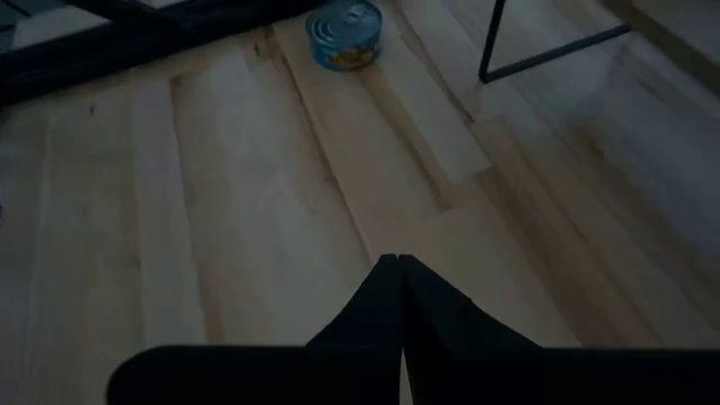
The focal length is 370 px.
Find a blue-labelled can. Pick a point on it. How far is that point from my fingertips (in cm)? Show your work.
Where the fingertips would meet: at (397, 265), depth ≈ 10.9 cm
Blue-labelled can: at (343, 24), depth ≈ 40.2 cm
Ahead = object depth − fingertip depth = 40.2 − 10.9 = 29.3 cm
Right of the fingertips ≈ -3.1 cm
Down from the fingertips ≈ -21.6 cm
Distance = √(ahead² + right² + down²) = √(29.3² + (-3.1)² + (-21.6)²) = 36.5 cm
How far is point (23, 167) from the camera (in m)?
0.381
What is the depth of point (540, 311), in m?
0.267
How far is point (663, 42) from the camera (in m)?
0.191
